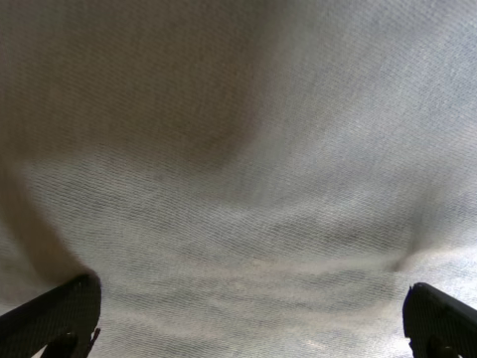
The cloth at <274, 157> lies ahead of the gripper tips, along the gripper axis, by 0.5 cm.
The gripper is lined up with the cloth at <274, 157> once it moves 0.6 cm right and 4.1 cm up.
